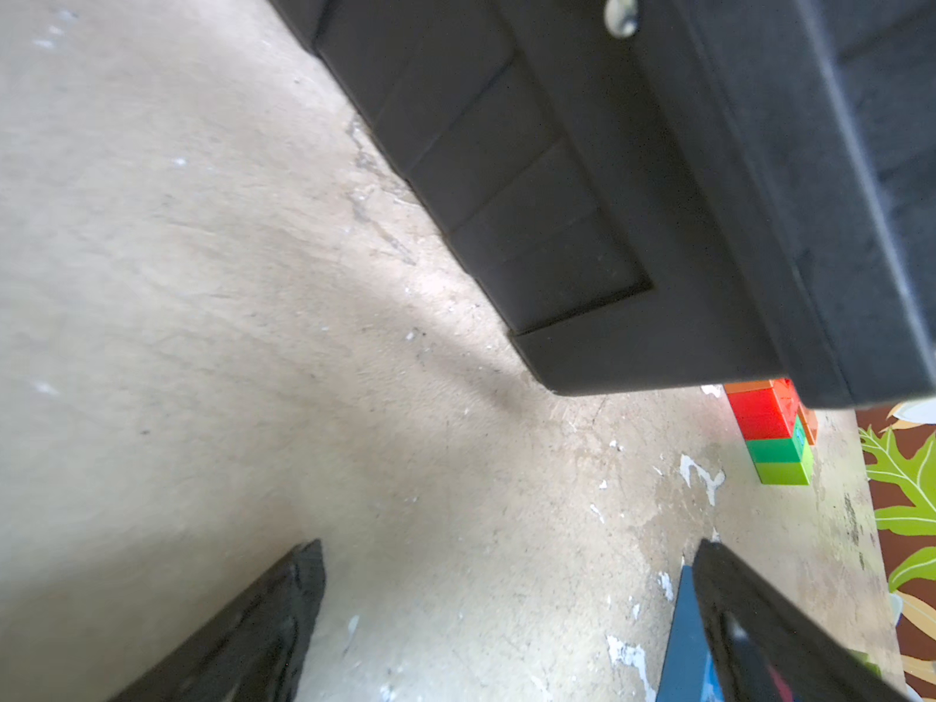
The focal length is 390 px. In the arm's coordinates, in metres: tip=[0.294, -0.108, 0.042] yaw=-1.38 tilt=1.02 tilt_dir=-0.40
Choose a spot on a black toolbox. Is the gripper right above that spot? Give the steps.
Black toolbox: pixel (622, 182)
Where the gripper would land: (435, 549)
Offset right in the picture ≈ 0.000 m
Offset up in the picture ≈ 0.081 m
Picture right, in the arm's axes = (cos(yaw), sin(yaw)) = (cos(-1.38), sin(-1.38)) = (0.190, -0.982)
Picture up, in the arm's axes = (-sin(yaw), cos(yaw)) = (0.982, 0.190)
Move = offset right * picture right + offset up * picture up = 0.000 * (0.190, -0.982) + 0.081 * (0.982, 0.190) = (0.080, 0.015) m
Target = tip + move = (0.294, -0.108) + (0.080, 0.015) = (0.374, -0.093) m
Length of the move = sqrt(0.080^2 + 0.015^2) = 0.081 m
Lined up (within 0.02 m)? 0.081 >= 0.02, so no
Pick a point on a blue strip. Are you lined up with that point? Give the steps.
Blue strip: pixel (680, 639)
Where the gripper would land: (435, 549)
Offset right in the picture ≈ 0.131 m
Offset up in the picture ≈ -0.048 m
Picture right, in the arm's axes = (cos(yaw), sin(yaw)) = (cos(-1.38), sin(-1.38)) = (0.190, -0.982)
Picture up, in the arm's axes = (-sin(yaw), cos(yaw)) = (0.982, 0.190)
Move = offset right * picture right + offset up * picture up = 0.131 * (0.190, -0.982) + (-0.048) * (0.982, 0.190) = (-0.022, -0.138) m
Target = tip + move = (0.294, -0.108) + (-0.022, -0.138) = (0.272, -0.246) m
Length of the move = sqrt((-0.022)^2 + (-0.138)^2) = 0.140 m
Lined up (within 0.02 m)? 0.140 >= 0.02, so no
